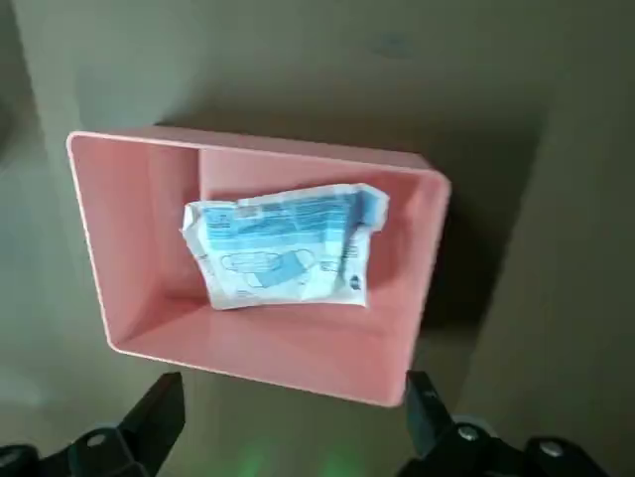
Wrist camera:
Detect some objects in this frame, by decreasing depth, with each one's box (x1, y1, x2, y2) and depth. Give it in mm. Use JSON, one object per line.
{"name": "pink plastic bin", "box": [67, 127, 449, 406], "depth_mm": 415}
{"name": "white blue plastic packet", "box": [182, 184, 389, 310], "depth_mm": 409}

